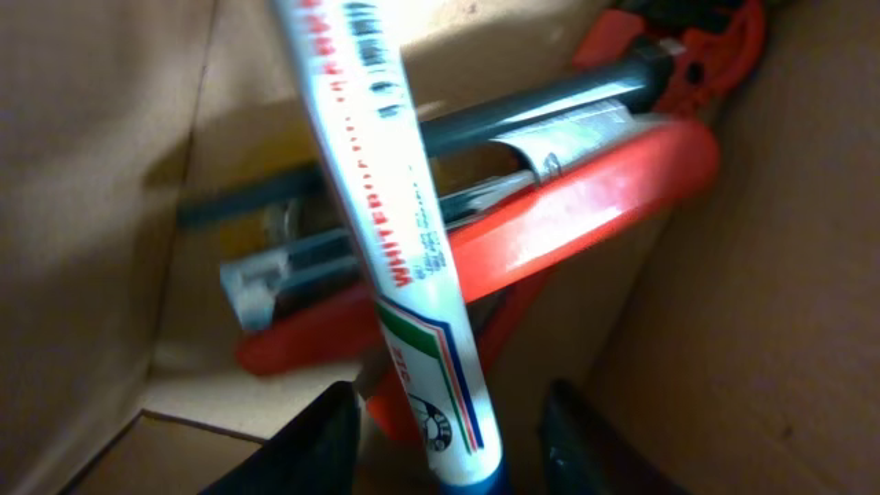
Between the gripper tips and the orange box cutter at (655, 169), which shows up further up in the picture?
the orange box cutter at (655, 169)

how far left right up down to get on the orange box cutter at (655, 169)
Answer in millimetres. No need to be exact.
right: 46 / up: 46

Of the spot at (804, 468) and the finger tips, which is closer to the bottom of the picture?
the spot at (804, 468)

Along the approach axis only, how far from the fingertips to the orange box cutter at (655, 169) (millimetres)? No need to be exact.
21

